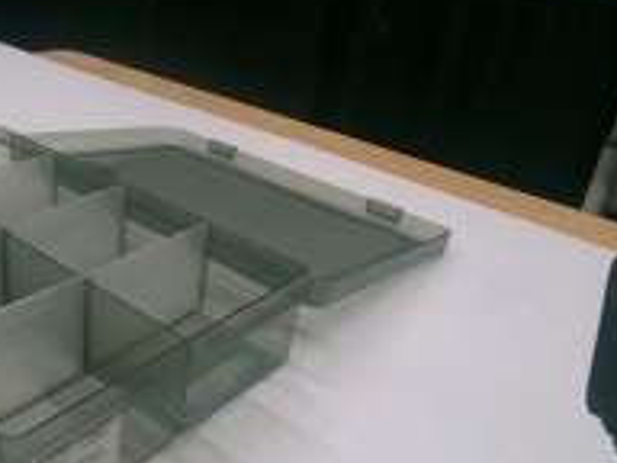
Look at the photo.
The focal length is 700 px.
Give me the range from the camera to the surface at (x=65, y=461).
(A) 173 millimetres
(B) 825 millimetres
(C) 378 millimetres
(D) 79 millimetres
A
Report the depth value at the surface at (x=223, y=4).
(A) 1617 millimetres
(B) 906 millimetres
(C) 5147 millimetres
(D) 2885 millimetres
A
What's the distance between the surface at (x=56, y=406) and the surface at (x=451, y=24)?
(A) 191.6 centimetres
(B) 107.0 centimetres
A
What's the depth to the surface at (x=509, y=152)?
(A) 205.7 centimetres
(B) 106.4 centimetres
A
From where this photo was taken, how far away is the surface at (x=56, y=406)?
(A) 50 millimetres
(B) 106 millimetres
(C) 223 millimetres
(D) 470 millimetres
C
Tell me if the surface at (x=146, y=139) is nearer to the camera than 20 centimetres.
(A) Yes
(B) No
B
